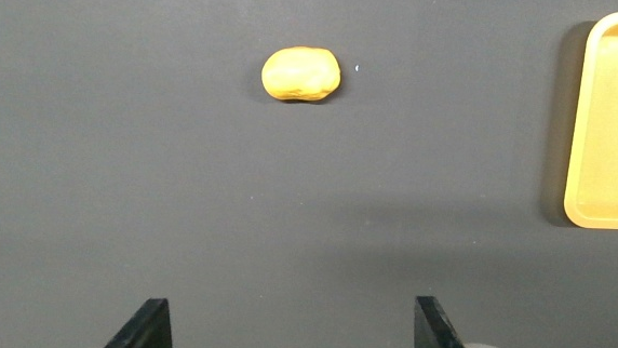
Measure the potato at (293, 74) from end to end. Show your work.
Real span: about 9.5 cm
Edge pixels: (262, 74), (341, 74)
Span in pixels = 341 - 262 = 79 px
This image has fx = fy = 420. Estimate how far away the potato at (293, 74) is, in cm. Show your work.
Distance from the camera = focal length * real span / span in pixels = 420 * 9.5 / 79 = 50.5 cm
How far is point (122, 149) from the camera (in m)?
0.556
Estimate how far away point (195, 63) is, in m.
0.532
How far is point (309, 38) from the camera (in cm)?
52.3
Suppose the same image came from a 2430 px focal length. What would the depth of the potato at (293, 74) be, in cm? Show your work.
Distance from the camera = focal length * real span / span in pixels = 2430 * 9.5 / 79 = 292.2 cm
